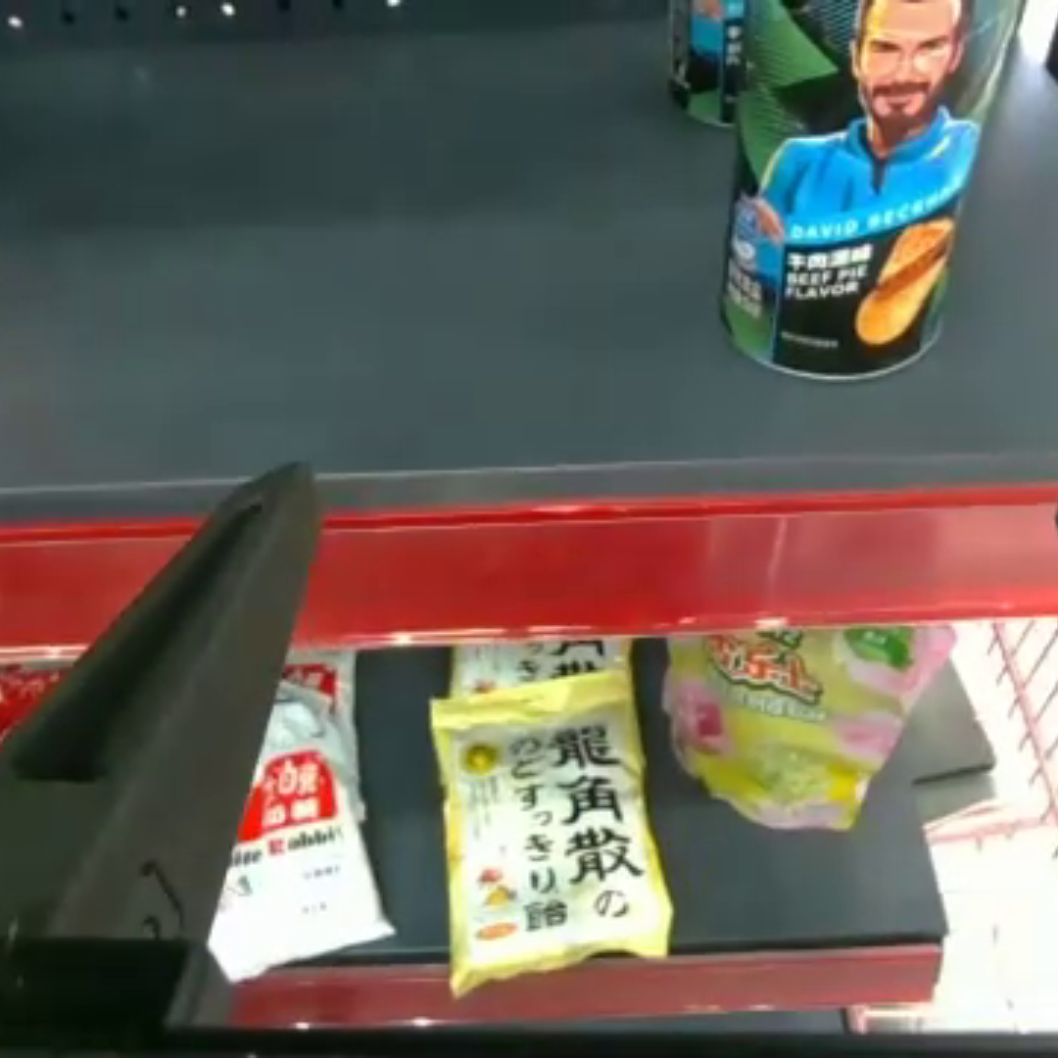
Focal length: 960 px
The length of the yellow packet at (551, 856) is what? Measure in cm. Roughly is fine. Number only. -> 18
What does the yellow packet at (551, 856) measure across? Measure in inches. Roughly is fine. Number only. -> 5
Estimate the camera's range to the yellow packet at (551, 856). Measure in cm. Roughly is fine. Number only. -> 59
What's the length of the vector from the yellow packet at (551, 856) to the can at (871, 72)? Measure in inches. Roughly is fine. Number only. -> 19
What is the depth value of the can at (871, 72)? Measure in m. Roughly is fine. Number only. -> 0.22
